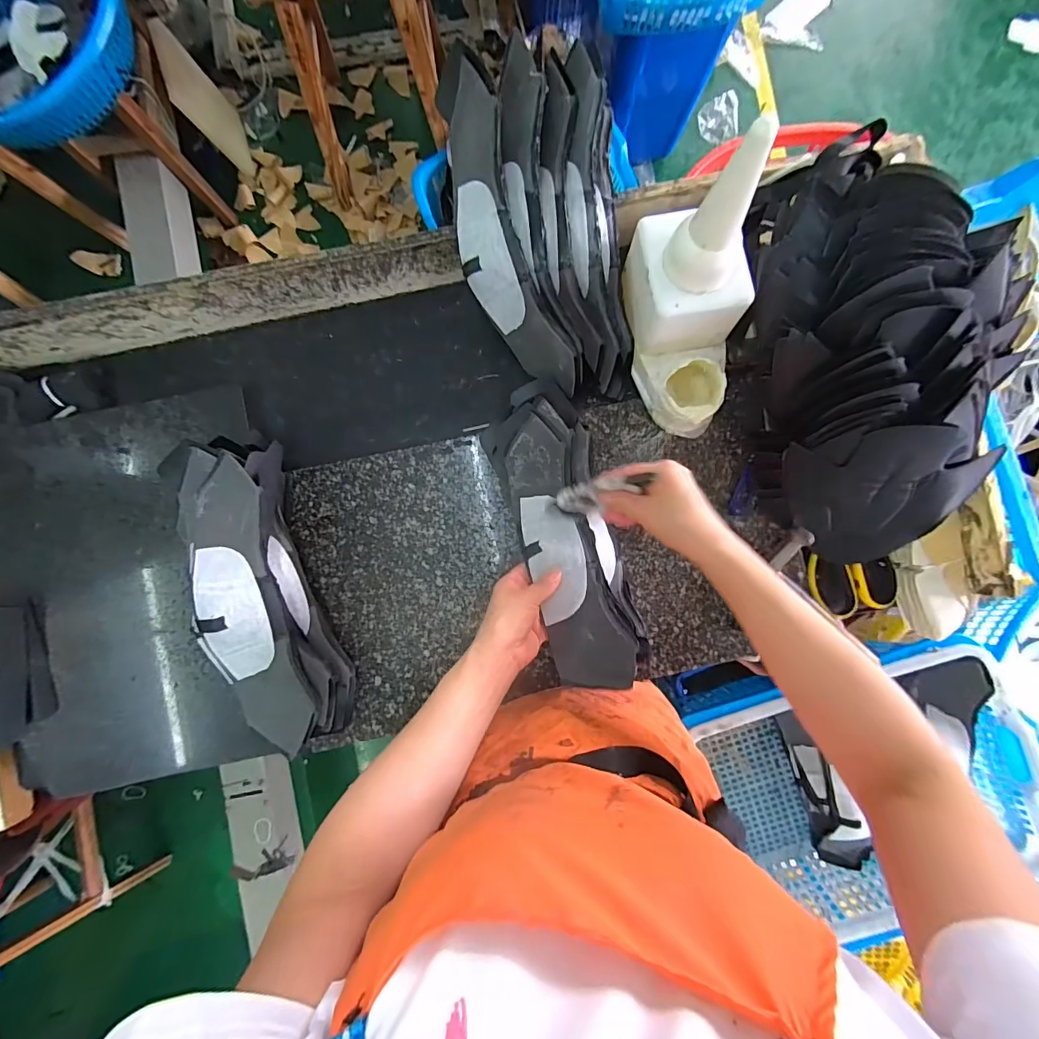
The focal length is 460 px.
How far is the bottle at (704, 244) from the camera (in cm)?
44.6
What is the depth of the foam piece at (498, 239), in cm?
49.5
